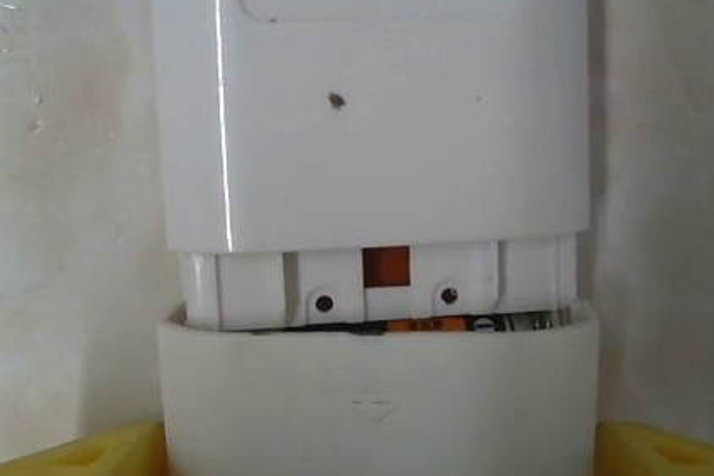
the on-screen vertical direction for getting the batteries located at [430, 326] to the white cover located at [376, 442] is down
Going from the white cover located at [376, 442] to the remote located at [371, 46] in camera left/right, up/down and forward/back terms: 0.1 centimeters to the left, 4.8 centimeters up and 0.5 centimeters back.
